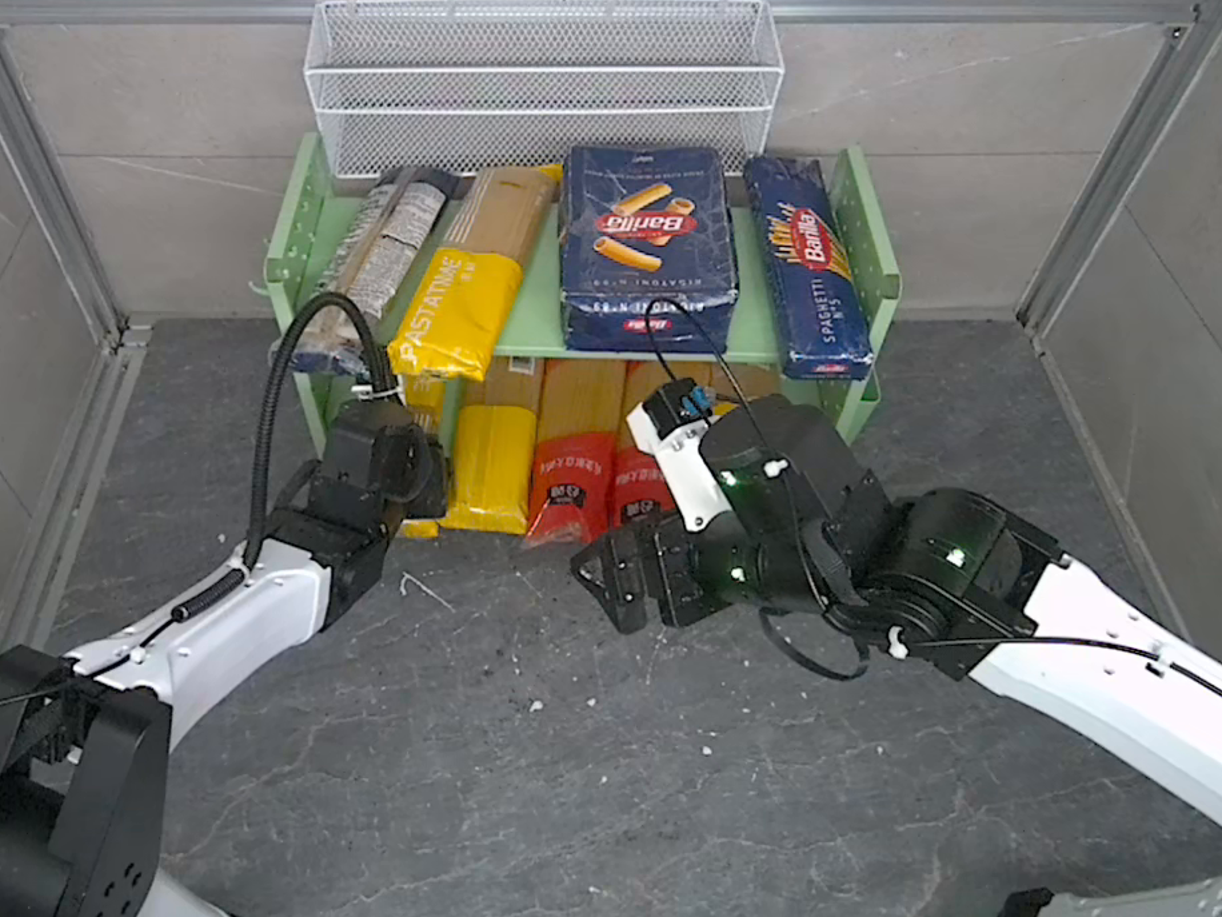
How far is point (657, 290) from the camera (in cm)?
77.9
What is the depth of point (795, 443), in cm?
48.8
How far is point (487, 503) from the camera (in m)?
0.869
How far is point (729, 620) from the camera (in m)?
0.969
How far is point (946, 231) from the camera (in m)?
1.169
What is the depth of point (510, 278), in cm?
85.1
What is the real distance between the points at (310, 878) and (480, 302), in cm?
50.7
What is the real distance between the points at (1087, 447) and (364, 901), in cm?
95.8
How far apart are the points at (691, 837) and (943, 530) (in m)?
0.479
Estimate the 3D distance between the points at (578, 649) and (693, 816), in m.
0.183
